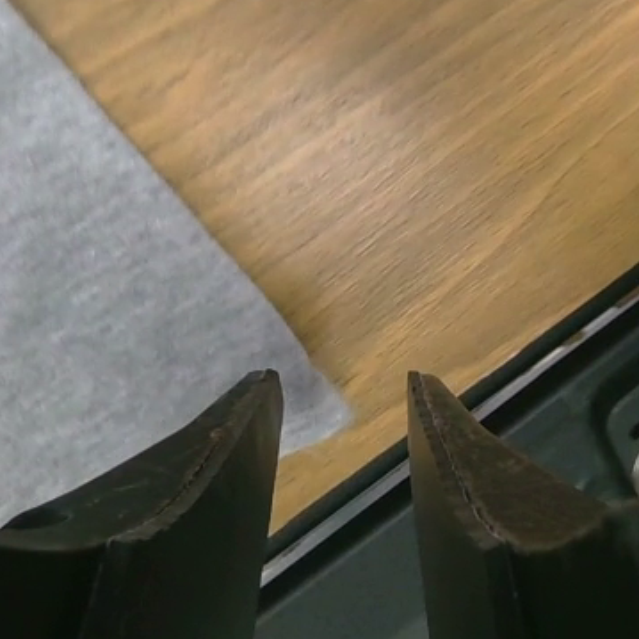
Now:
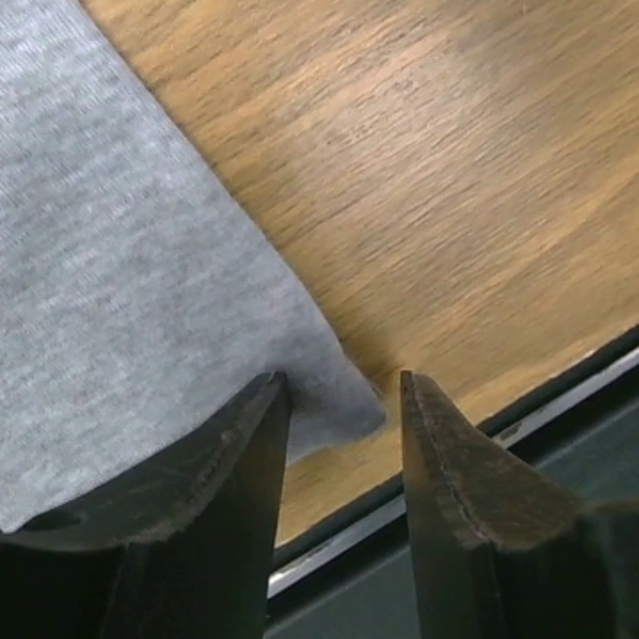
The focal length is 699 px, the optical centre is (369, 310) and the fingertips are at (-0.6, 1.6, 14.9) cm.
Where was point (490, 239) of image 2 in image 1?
[425, 263]
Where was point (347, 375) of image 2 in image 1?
[315, 382]
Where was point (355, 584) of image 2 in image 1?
[328, 574]
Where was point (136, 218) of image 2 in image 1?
[131, 257]
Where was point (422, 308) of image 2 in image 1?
[373, 324]
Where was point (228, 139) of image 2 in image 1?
[208, 191]
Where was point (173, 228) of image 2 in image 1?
[163, 265]
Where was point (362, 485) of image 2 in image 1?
[328, 482]
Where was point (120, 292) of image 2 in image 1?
[119, 322]
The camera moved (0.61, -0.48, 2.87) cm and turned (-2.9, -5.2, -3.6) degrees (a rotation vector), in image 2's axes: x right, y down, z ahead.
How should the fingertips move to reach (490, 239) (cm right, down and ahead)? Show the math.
In image 1: (425, 263)
Lens distortion: small
Without the rotation = (425, 263) rotated by (2.9, 5.2, 3.6) degrees = (494, 232)
Parallax in y = 232 - 239 = -7 px, too small to triangulate
Depth ≈ 15.2 cm
Right of the camera = (x - centre x) * depth / focal length = (490 - 369) * 15.2 / 699 = 2.6 cm
Down from the camera = (y - centre y) * depth / focal length = (239 - 310) * 15.2 / 699 = -1.5 cm
Offset = (right, down, depth) - fingertips = (2.6, -1.5, 15.2) - (-0.6, 1.6, 14.9) = (3.2, -3.1, 0.3) cm
Would closing now pinch that exact spot? no
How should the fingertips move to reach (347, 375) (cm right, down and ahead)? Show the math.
In image 1: (315, 382)
Lens distortion: small
Without the rotation = (315, 382) rotated by (2.9, 5.2, 3.6) degrees = (375, 345)
Parallax in y = 345 - 375 = -30 px
Pixels from centre = 345 - 310 = 35 px
Depth = (focal length * move down - pixels from centre * move ahead) / parallax = (699 * (-0.48) - 35 * 2.87) / (-30) = (-335.52 - 100.45) / (-30) = -435.97 / (-30) = 14.5 cm
Right of the camera = (x - centre x) * depth / focal length = (347 - 369) * 14.5 / 699 = -0.5 cm
Down from the camera = (y - centre y) * depth / focal length = (375 - 310) * 14.5 / 699 = 1.3 cm
Offset = (right, down, depth) - fingertips = (-0.5, 1.3, 14.5) - (-0.6, 1.6, 14.9) = (0.1, -0.3, -0.4) cm
Would closing now pinch that exact spot? yes
